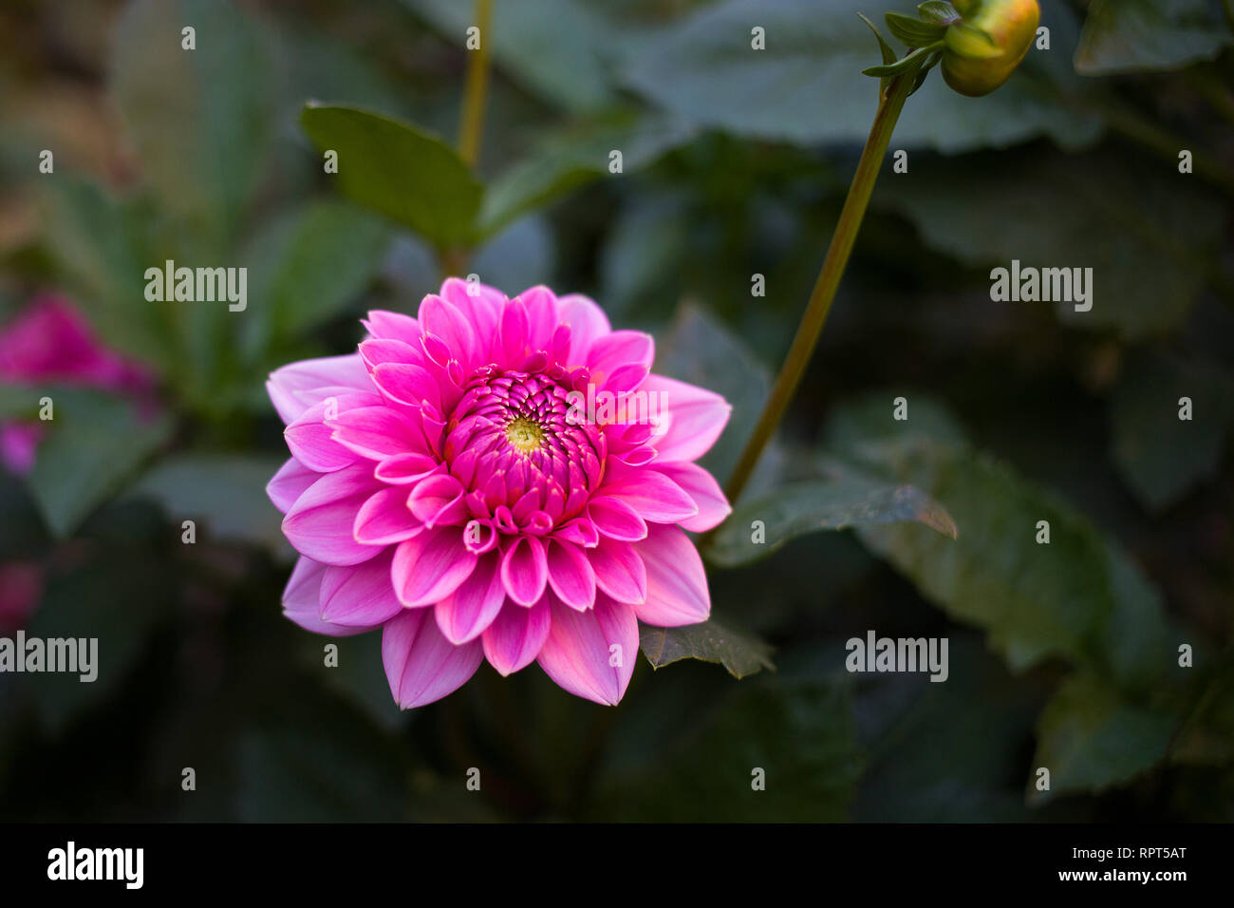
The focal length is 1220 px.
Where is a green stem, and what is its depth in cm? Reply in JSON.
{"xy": [825, 278], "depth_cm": 29.3}
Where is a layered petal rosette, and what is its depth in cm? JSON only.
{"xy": [497, 489], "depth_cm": 28.0}
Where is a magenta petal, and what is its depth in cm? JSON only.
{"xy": [591, 650], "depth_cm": 27.4}
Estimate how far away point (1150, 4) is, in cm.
36.9
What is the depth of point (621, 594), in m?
0.27
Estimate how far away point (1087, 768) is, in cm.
34.8
